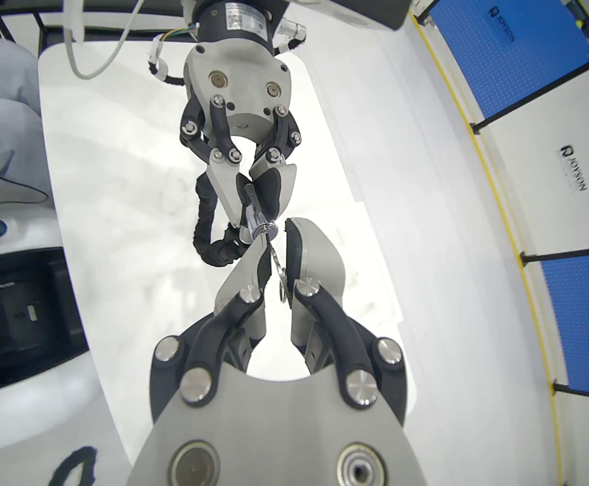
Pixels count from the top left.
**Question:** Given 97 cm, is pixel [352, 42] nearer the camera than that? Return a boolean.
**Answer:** False

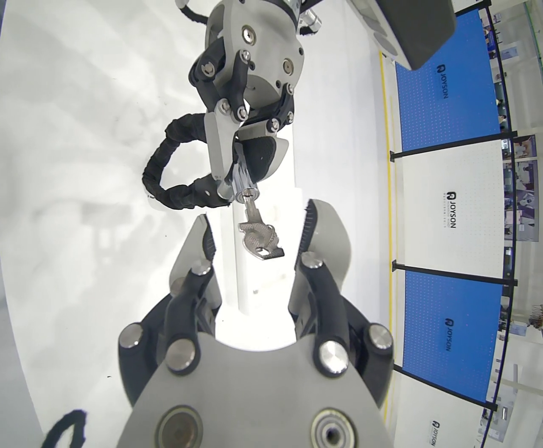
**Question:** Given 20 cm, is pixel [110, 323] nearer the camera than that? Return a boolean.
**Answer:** False

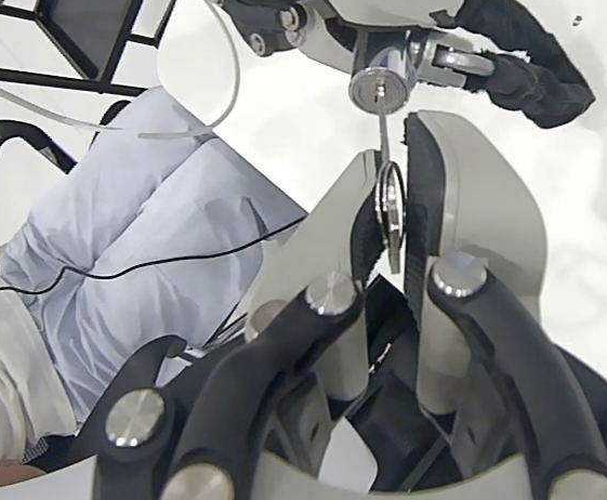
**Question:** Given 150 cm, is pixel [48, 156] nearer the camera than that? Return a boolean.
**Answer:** True

